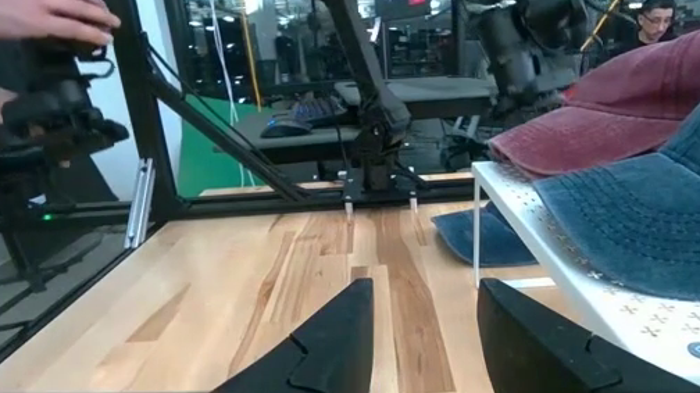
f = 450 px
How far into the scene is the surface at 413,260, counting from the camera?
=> 55.5 cm
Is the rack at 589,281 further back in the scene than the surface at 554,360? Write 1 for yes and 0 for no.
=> 1
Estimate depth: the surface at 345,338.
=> 7.3 cm
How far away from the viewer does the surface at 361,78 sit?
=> 70.9 cm
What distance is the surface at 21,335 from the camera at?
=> 47.0 cm
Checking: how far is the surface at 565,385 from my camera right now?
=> 6.0 cm
